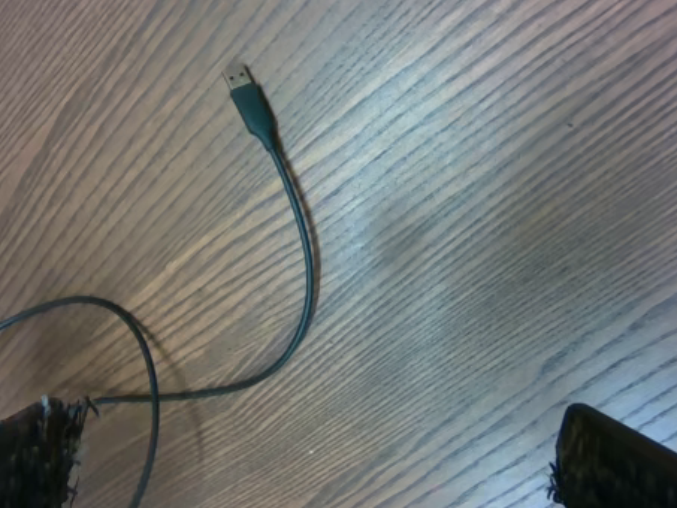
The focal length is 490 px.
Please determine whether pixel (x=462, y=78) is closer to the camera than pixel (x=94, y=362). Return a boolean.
true
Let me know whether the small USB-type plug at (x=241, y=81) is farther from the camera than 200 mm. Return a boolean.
true
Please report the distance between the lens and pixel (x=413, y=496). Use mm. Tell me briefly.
Close to 279 mm.
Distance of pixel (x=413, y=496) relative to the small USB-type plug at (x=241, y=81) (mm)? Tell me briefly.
Just about 252 mm.
